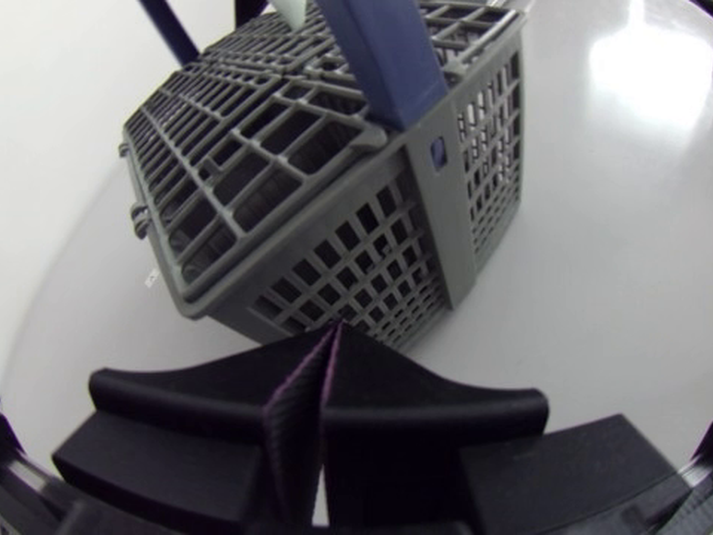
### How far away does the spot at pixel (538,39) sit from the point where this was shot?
0.263 meters

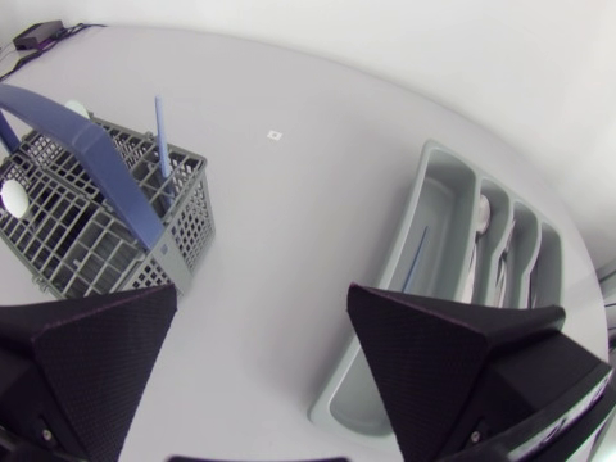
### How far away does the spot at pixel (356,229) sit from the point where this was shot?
0.342 meters

